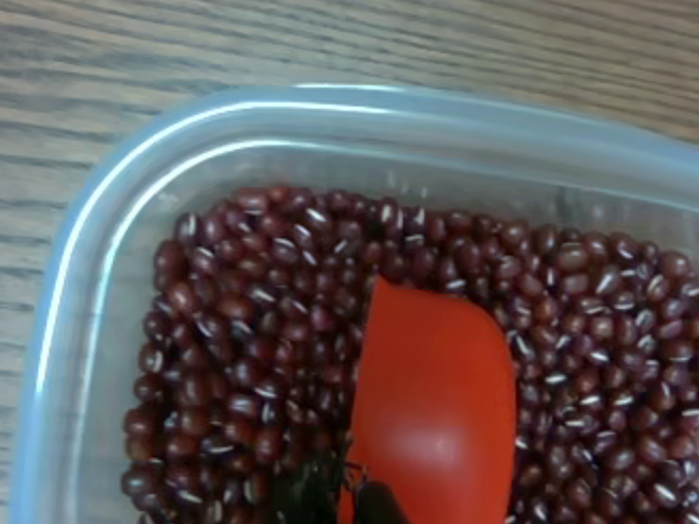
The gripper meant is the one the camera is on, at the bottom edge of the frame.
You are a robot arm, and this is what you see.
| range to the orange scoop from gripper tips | 3.2cm |
